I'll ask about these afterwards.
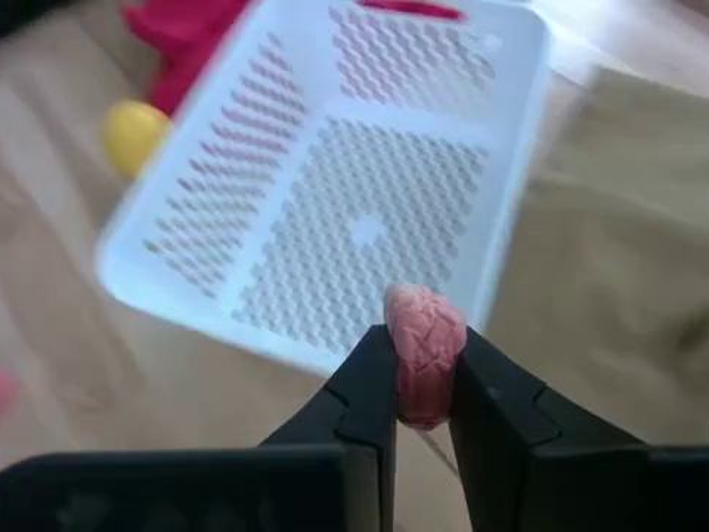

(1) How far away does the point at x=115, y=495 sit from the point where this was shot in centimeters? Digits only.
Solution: 3.6
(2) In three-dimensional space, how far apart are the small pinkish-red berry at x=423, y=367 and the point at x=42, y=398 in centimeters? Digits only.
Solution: 25.4
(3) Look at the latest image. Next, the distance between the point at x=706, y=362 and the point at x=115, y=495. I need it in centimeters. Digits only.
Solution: 25.4
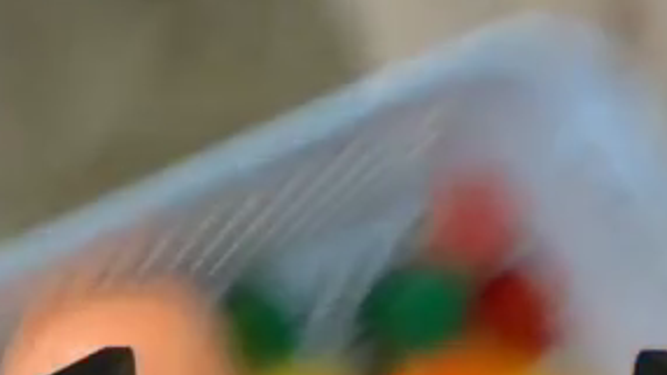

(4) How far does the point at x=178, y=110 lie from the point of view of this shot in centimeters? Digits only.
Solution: 22.3
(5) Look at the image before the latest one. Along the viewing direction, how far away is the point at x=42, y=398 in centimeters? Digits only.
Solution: 26.3
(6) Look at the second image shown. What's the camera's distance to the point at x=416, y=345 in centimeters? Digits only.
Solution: 20.3
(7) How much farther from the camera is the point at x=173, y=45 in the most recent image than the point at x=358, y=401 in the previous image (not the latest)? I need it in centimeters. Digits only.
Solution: 16.0
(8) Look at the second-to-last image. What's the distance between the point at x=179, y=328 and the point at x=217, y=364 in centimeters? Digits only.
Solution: 3.2
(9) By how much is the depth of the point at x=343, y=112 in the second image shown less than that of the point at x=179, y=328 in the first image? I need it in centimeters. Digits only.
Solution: 11.2
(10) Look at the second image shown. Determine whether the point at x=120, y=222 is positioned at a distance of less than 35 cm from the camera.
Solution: yes
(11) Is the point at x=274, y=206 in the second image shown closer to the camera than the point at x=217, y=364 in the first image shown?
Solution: yes
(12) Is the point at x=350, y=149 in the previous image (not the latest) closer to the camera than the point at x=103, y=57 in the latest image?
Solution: no
